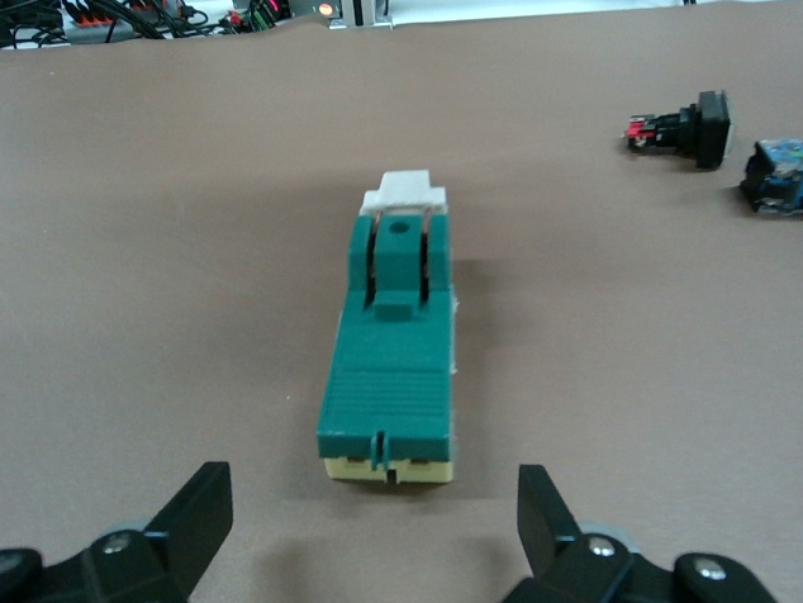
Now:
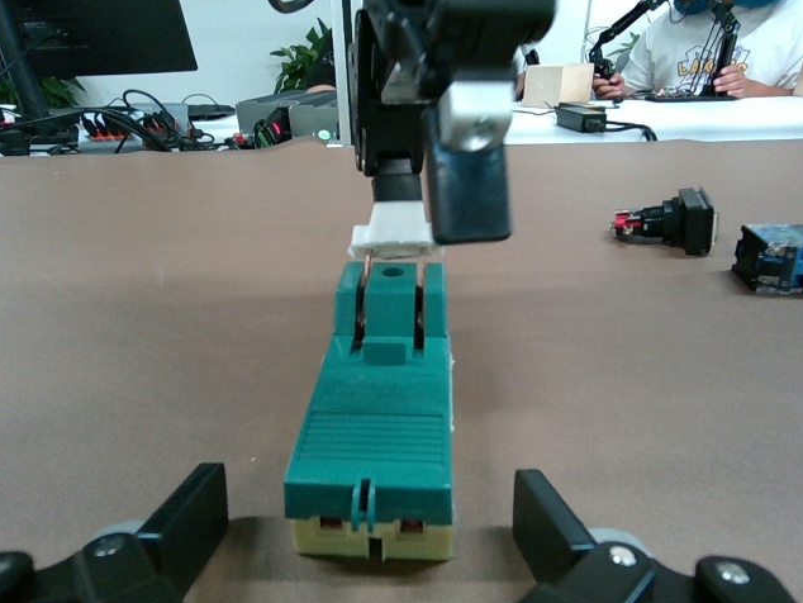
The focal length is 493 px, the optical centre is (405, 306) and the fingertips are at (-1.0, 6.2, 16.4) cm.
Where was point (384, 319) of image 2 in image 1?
[393, 276]
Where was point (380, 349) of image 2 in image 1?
[389, 309]
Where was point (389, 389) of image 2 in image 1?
[398, 347]
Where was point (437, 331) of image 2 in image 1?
[440, 285]
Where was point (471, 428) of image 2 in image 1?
[471, 365]
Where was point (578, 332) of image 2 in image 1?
[576, 261]
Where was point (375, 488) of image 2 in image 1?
[389, 438]
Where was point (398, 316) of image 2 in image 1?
[405, 273]
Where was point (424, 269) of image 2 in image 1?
[429, 221]
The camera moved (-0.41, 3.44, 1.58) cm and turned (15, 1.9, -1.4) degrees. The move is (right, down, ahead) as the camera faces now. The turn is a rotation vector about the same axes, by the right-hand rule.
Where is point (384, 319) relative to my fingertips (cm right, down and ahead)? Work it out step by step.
Same point in image 1: (393, 276)
Lens distortion: small
With the camera's turn undone = (393, 276) rotated by (-15, -1.9, 1.4) degrees = (375, 406)
Shift in y = 406 − 319 = 87 px
Pixels from centre = 406 − 306 = 100 px
Depth = (focal length × move down − pixels from centre × move ahead) ÷ shift = (493 × 3.44 − 100 × 1.58) ÷ 87 = (1695.92 − 158) ÷ 87 = 1537.92 ÷ 87 = 17.7 cm
Right of the camera = (x − centre x) × depth ÷ focal length = (384 − 405) × 17.7 ÷ 493 = -0.8 cm
Down from the camera = (y − centre y) × depth ÷ focal length = (319 − 306) × 17.7 ÷ 493 = 0.5 cm
Offset = (right, down, depth) − fingertips = (-0.8, 0.5, 17.7) − (-1.0, 6.2, 16.4) = (0.2, -5.7, 1.3) cm
Is that point where the fingertips would close? no
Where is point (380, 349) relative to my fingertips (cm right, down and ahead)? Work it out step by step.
Same point in image 1: (389, 309)
Lens distortion: small
With the camera's turn undone = (389, 309) rotated by (-15, -1.9, 1.4) degrees = (370, 441)
Shift in y = 441 − 349 = 92 px
Pixels from centre = 441 − 306 = 135 px
Depth = (focal length × move down − pixels from centre × move ahead) ÷ shift = (493 × 3.44 − 135 × 1.58) ÷ 92 = (1695.92 − 213.3) ÷ 92 = 1482.62 ÷ 92 = 16.1 cm
Right of the camera = (x − centre x) × depth ÷ focal length = (380 − 405) × 16.1 ÷ 493 = -0.8 cm
Down from the camera = (y − centre y) × depth ÷ focal length = (349 − 306) × 16.1 ÷ 493 = 1.4 cm
Offset = (right, down, depth) − fingertips = (-0.8, 1.4, 16.1) − (-1.0, 6.2, 16.4) = (0.2, -4.8, -0.3) cm
Is that point where the fingertips would close? no
